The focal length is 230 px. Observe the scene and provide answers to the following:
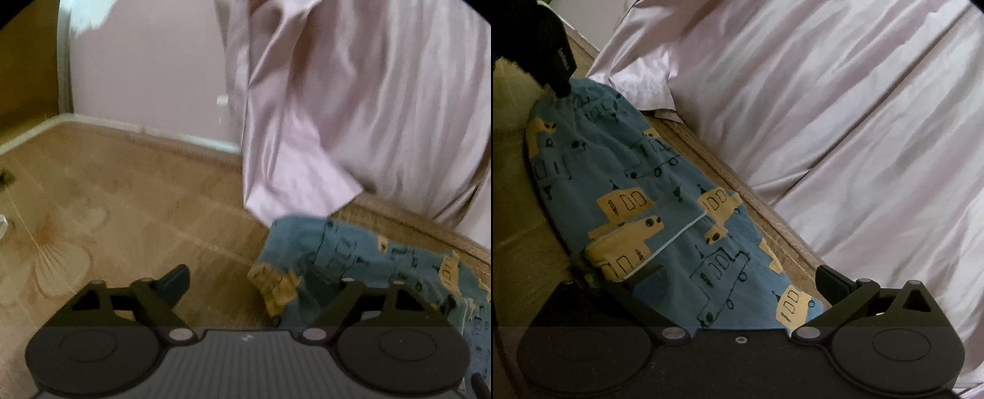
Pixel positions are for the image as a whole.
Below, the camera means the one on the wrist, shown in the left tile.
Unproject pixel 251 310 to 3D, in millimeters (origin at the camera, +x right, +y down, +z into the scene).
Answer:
(2, 90, 189)

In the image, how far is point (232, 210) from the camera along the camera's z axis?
28.6 cm

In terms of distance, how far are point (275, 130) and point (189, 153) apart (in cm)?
17.6

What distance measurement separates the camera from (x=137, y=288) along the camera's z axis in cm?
8.3

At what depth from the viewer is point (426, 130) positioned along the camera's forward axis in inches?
9.83

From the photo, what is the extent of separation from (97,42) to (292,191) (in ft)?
1.96

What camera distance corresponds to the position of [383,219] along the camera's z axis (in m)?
0.32

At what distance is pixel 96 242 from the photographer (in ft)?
0.74

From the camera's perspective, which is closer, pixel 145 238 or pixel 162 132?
pixel 145 238

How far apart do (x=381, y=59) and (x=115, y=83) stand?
547 millimetres

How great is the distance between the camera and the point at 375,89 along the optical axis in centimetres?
25.9

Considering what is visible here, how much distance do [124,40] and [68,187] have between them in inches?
13.46

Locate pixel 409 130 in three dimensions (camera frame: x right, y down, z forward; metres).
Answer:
(0.241, -0.117, 0.264)

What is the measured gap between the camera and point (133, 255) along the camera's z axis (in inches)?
8.66

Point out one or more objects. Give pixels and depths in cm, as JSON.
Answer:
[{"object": "white baseboard", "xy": [190, 139], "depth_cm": 41.7}, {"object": "pale pink wall", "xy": [147, 67], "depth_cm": 36.8}, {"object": "tan carpet", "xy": [122, 196], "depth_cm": 28.6}]

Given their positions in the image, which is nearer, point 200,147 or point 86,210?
point 86,210

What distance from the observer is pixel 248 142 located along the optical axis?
0.817 ft
